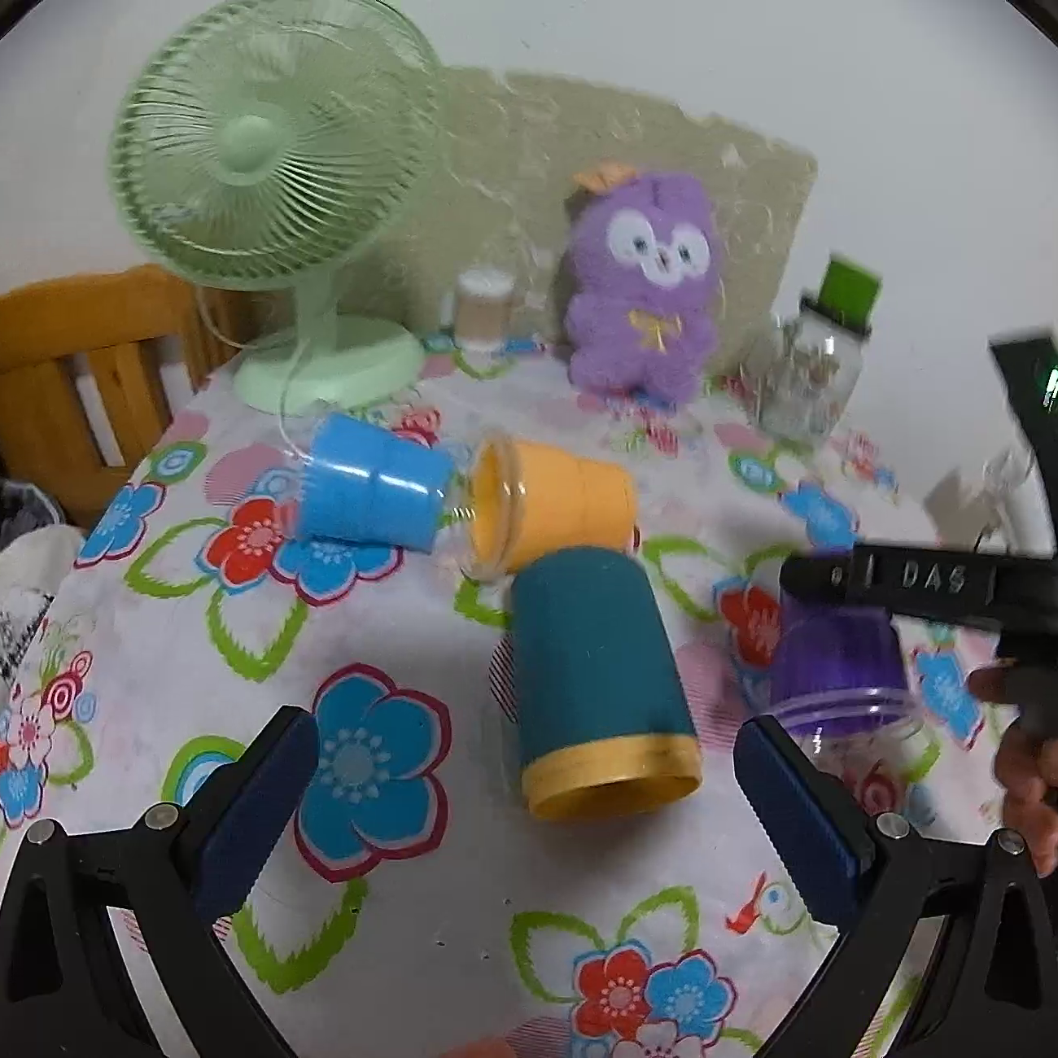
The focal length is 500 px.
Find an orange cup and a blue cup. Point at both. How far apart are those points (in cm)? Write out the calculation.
Orange cup: at (552, 509), depth ≈ 22.8 cm
Blue cup: at (373, 489), depth ≈ 23.3 cm
Gap in the image plane ≈ 8.6 cm
Depth gap = 23.3 - 22.8 = 0.5 cm
Distance = √(gap in the image plane² + depth gap²) = √(8.6² + 0.5²) = 8.6 cm
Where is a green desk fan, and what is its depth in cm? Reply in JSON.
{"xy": [267, 204], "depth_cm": 20.3}
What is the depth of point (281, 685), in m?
0.207
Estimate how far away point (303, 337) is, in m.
0.358
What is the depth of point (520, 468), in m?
0.223
